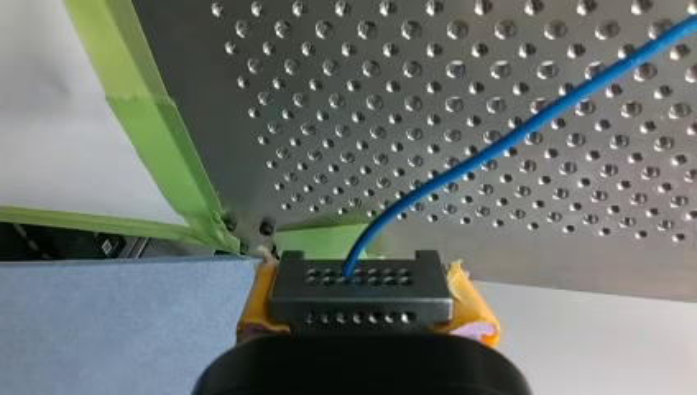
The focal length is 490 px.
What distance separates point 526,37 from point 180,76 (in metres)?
0.180

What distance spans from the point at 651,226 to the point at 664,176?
0.041 meters

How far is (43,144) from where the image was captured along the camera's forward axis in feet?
1.139

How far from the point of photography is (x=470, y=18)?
0.703ft

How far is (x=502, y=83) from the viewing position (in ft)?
0.770

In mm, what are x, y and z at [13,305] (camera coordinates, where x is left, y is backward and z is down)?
(299, -440, 83)

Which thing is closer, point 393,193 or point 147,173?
point 393,193

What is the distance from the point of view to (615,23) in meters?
0.204

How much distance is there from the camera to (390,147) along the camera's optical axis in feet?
0.922

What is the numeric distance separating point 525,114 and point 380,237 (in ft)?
0.459

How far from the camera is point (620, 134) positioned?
0.801 feet

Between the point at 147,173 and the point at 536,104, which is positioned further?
the point at 147,173

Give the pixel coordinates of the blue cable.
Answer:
[493, 148]

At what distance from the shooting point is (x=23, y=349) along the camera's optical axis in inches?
18.87

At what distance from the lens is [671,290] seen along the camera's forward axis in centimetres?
33.0

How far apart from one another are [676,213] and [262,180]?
0.246 m

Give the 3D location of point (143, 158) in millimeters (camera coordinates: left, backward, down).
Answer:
(140, -336, -36)

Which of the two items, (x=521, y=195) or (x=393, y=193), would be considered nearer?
(x=521, y=195)
